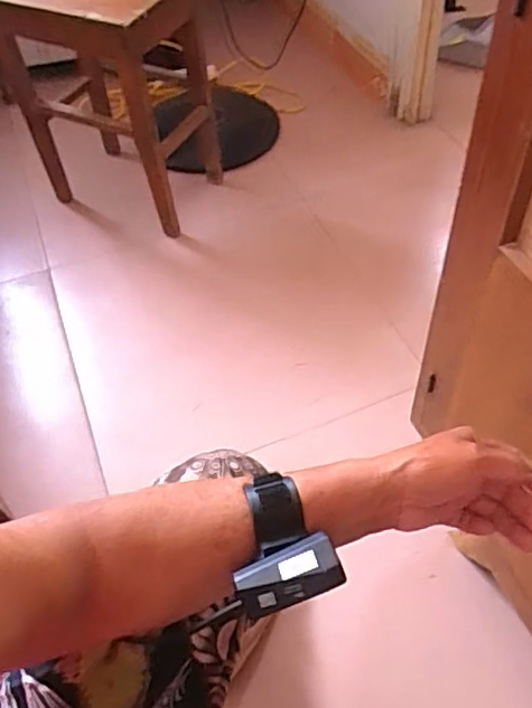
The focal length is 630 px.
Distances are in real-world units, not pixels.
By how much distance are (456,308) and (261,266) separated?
0.727 metres

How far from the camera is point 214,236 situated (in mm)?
1415

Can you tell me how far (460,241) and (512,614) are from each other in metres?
0.548

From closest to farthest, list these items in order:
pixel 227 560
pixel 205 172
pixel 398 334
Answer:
1. pixel 227 560
2. pixel 398 334
3. pixel 205 172

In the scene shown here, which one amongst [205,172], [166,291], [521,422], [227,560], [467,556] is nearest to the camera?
[227,560]

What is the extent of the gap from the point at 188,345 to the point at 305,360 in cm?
22.5

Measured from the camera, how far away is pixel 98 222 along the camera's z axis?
1.439 metres

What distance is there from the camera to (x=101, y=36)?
1.071 m

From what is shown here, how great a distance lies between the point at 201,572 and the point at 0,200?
1.350 meters

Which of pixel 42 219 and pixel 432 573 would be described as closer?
pixel 432 573

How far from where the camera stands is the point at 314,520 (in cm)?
44.3

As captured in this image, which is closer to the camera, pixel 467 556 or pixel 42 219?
pixel 467 556

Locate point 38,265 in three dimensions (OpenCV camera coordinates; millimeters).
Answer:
(-482, -190, 1379)

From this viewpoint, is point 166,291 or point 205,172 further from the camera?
point 205,172

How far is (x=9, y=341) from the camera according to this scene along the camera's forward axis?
4.214 ft

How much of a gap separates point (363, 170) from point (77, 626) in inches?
59.25

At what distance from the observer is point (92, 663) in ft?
1.493

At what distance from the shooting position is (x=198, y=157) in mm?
1457

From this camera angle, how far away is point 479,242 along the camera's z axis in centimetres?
61.9

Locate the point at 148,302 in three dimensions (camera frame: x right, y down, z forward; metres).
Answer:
(-0.243, -0.108, 1.331)

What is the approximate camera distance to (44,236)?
142.9cm

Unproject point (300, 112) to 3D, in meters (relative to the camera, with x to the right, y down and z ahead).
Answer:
(0.097, -0.673, 1.742)

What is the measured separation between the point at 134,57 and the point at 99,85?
1.520 feet
